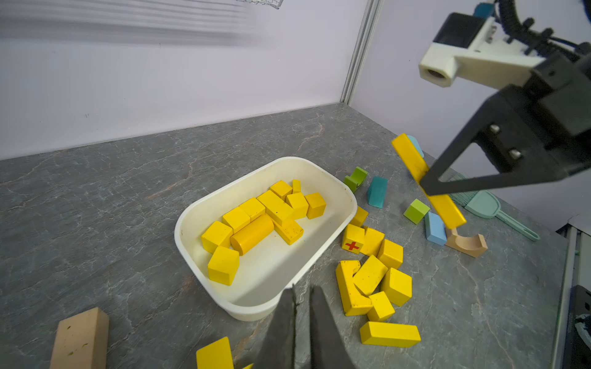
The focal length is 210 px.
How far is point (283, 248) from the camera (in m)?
0.32
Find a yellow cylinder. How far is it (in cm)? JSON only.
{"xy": [251, 235], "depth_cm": 29.8}
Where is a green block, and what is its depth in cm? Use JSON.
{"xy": [415, 213], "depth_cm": 40.0}
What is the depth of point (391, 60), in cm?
69.9
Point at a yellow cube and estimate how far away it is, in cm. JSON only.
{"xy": [218, 233], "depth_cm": 28.6}
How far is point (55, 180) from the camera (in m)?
0.34
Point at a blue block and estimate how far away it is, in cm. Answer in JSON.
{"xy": [434, 223], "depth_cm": 39.5}
